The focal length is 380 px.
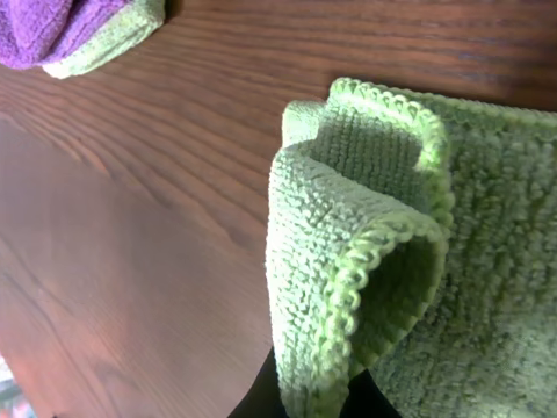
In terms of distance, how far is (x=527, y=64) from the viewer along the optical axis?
0.385ft

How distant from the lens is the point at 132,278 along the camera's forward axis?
331 mm

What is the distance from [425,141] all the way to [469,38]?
0.140 ft

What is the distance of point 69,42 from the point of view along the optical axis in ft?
0.917

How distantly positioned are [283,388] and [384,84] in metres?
0.128

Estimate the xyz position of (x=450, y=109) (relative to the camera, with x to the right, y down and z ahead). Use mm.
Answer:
(61, -35, 127)

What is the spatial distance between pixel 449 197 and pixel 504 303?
39 millimetres

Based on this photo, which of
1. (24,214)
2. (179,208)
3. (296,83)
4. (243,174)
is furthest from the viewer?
(24,214)

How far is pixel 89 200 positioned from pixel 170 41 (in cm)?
19.1

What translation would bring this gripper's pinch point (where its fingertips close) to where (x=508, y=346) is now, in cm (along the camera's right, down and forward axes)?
(6.9, 1.1, 2.3)

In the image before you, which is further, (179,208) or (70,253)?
(70,253)

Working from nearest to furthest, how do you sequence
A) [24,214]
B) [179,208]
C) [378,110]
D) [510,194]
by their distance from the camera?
[510,194] → [378,110] → [179,208] → [24,214]

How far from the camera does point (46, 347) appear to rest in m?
0.532

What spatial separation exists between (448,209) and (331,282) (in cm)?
7.0

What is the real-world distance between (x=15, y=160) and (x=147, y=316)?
35.5 cm

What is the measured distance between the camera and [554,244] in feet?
0.354

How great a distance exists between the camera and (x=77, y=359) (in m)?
0.454

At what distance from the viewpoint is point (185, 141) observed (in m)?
0.255

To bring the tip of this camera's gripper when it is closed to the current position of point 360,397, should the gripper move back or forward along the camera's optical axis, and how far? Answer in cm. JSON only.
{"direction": "back", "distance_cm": 3.0}

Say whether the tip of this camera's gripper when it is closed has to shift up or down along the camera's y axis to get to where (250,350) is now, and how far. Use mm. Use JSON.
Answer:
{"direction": "down", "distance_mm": 52}

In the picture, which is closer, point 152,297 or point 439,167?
point 439,167

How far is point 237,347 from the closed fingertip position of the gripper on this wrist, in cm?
16.0

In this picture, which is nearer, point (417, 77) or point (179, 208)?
point (417, 77)

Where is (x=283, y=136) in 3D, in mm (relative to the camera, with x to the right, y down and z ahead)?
(3, -36, 187)

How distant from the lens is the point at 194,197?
0.836ft

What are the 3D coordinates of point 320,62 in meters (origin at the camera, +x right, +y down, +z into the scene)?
(0.020, -0.068, 0.173)

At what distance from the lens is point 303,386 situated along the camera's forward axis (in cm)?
6.4
